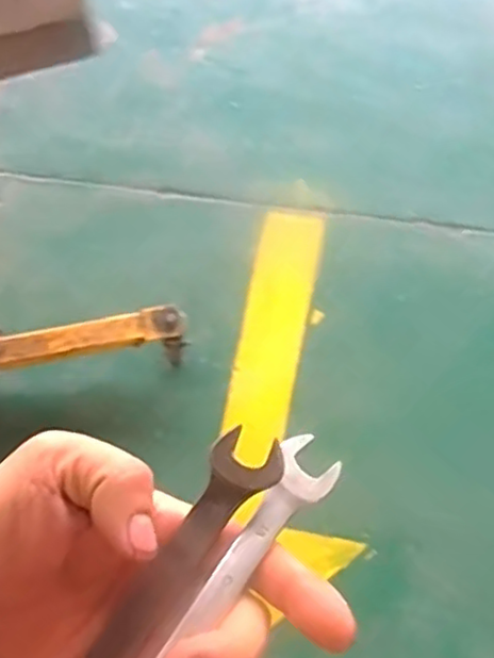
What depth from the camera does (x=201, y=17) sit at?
1627 mm

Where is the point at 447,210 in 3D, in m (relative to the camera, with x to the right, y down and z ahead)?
(0.415, -0.244, 1.561)

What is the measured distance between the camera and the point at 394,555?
1316mm

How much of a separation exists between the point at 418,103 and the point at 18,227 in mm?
877

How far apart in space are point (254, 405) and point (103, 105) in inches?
27.67

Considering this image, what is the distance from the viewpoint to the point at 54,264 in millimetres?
1508

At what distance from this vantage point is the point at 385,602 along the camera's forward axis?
1.292 m

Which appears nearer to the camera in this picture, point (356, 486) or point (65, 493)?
point (65, 493)

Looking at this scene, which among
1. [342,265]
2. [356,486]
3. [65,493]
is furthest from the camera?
[342,265]

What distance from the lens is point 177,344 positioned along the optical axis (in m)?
1.390

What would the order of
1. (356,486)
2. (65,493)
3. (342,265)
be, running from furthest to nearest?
(342,265), (356,486), (65,493)

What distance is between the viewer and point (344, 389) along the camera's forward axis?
4.873 feet

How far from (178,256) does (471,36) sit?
781 mm

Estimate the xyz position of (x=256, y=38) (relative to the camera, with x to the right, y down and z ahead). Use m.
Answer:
(0.017, -0.619, 1.622)

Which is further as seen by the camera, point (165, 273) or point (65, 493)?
point (165, 273)

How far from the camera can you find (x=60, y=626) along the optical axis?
269 mm

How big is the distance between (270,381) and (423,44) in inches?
31.42

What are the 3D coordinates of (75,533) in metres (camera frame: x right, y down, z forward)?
(-0.063, 0.075, 0.260)

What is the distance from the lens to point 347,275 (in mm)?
1490

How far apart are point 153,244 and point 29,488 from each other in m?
1.276

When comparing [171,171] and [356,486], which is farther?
[171,171]

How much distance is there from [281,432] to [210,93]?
733 millimetres

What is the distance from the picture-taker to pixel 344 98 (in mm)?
1586
